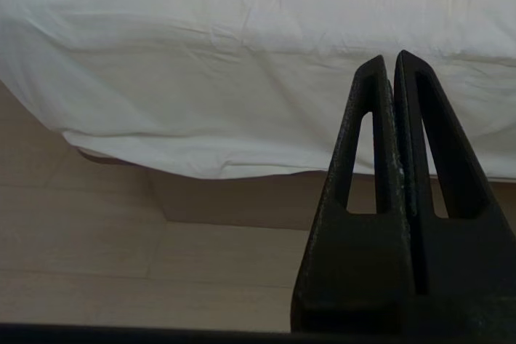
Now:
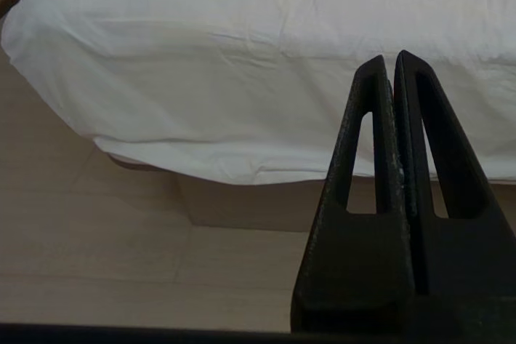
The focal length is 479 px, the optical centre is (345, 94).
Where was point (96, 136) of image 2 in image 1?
[65, 130]
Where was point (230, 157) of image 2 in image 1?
[198, 151]
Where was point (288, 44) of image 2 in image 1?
[252, 38]
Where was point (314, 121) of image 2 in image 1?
[280, 116]
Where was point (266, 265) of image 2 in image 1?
[239, 261]
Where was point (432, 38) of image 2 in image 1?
[395, 33]
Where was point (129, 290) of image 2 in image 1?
[101, 285]
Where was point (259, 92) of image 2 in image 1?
[224, 86]
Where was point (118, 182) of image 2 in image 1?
[95, 177]
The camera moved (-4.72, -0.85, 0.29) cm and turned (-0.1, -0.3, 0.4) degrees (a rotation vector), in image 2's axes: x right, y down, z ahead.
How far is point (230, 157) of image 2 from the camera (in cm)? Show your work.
In image 1: (198, 151)
Lens distortion: small
With the camera's turn undone = (198, 151) rotated by (0.1, 0.3, -0.4) degrees = (201, 151)
Parallax in x = 201 − 230 = -29 px
Pixels from centre = 201 − 345 = -144 px
Depth = (focal length × move right − pixels from centre × move ahead) ÷ parallax = (479 × (-4.72) − (-144) × 0.29) ÷ (-29) = (-2260.88 − (-41.76)) ÷ (-29) = -2219.12 ÷ (-29) = 76.5 cm
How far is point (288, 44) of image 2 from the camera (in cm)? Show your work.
In image 1: (252, 38)
Lens distortion: small
With the camera's turn undone = (252, 38) rotated by (0.1, 0.3, -0.4) degrees = (254, 38)
Parallax in x = 254 − 288 = -34 px
Pixels from centre = 254 − 345 = -91 px
Depth = (focal length × move right − pixels from centre × move ahead) ÷ parallax = (479 × (-4.72) − (-91) × 0.29) ÷ (-34) = (-2260.88 − (-26.39)) ÷ (-34) = -2234.49 ÷ (-34) = 65.7 cm
